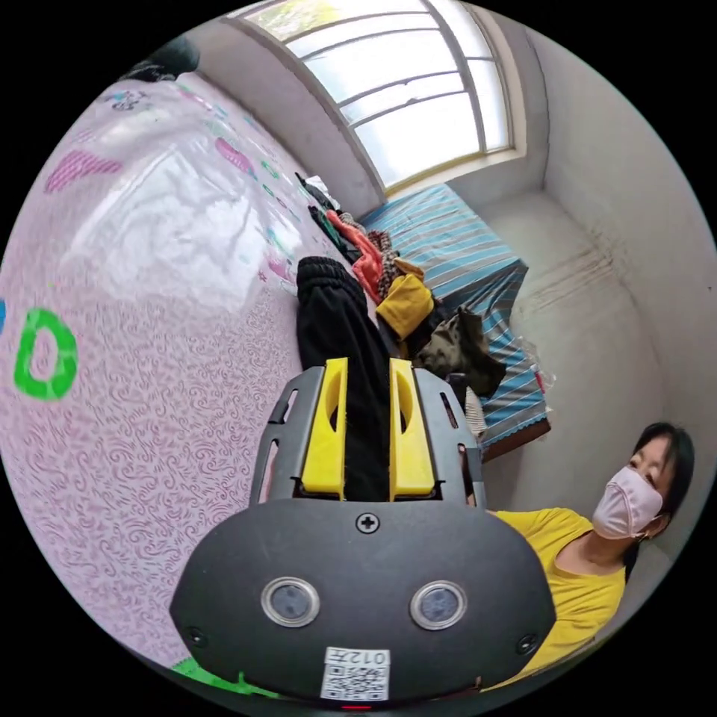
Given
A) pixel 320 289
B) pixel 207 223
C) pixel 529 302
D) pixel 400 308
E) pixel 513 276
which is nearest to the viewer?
pixel 207 223

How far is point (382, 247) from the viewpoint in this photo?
0.818m

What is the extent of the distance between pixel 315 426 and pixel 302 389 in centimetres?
2.3

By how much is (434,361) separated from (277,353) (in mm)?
612

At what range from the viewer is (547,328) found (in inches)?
52.47

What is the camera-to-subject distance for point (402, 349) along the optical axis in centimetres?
74.8

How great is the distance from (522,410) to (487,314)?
1.912ft

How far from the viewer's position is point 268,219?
10.80 inches

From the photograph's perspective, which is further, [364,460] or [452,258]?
[452,258]

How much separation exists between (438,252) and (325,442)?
142.5 cm

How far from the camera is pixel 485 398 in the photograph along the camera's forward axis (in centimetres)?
104.6

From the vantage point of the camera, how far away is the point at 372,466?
0.681 ft

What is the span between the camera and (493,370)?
0.902m

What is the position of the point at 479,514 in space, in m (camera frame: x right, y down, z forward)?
(0.033, 0.043, 0.046)

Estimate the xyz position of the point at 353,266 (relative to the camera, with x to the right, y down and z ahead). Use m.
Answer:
(-0.036, -0.347, 0.690)

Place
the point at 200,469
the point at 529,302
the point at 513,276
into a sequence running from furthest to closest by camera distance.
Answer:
the point at 529,302 → the point at 513,276 → the point at 200,469

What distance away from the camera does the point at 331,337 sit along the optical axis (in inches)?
9.02

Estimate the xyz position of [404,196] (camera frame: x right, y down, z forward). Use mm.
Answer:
(339, -1408, 1396)

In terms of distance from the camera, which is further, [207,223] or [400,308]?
[400,308]

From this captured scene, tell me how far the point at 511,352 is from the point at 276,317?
48.68 inches

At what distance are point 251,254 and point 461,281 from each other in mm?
1206

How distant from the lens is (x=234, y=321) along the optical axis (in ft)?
0.470

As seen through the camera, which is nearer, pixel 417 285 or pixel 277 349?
pixel 277 349
